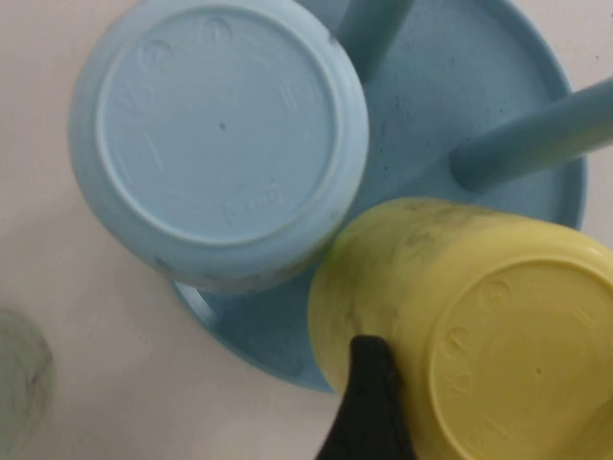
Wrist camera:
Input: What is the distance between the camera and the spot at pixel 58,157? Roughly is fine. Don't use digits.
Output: Twenty-seven centimetres
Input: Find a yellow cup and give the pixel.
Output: 479,326
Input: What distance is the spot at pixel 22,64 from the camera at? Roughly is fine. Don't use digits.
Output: Twenty-seven centimetres
